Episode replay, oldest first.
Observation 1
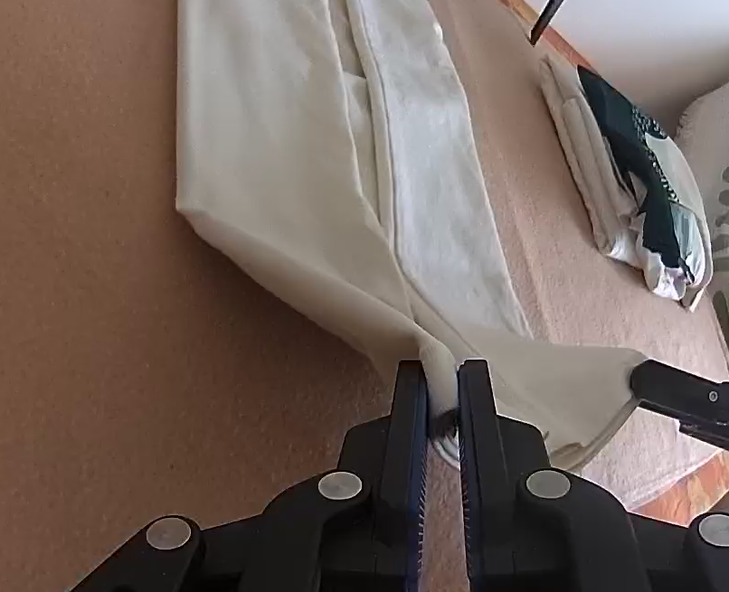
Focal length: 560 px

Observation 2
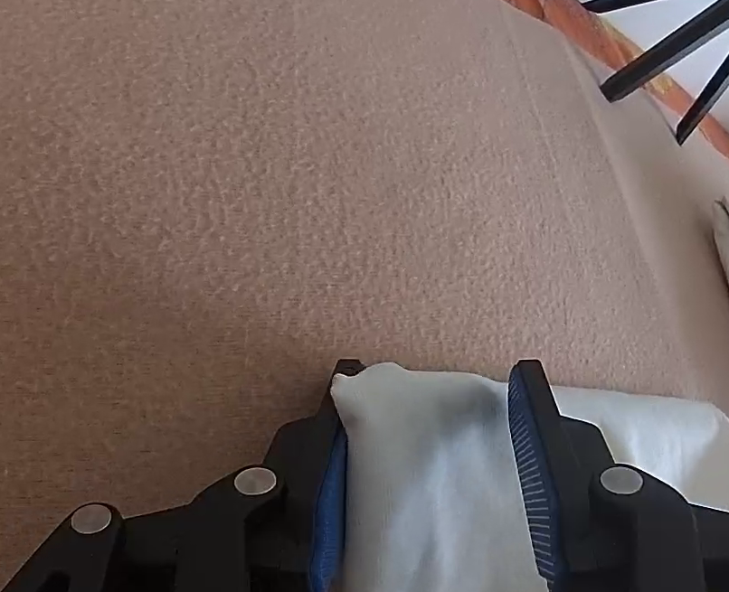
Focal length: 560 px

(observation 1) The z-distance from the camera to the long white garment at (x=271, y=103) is twenty-three centimetres.
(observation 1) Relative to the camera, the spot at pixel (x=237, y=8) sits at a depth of twenty-four centimetres.
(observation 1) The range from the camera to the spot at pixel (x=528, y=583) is seven centimetres.
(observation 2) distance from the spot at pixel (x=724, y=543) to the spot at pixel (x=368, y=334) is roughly nine centimetres
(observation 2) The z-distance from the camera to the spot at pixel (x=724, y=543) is six centimetres.
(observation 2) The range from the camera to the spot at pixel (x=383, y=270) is fifteen centimetres.
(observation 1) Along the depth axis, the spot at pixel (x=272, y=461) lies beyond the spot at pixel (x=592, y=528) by eleven centimetres.
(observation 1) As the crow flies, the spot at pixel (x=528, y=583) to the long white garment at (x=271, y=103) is twenty-two centimetres.
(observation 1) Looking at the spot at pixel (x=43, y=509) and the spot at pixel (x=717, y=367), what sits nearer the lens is the spot at pixel (x=43, y=509).
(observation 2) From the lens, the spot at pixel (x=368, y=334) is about fourteen centimetres away.
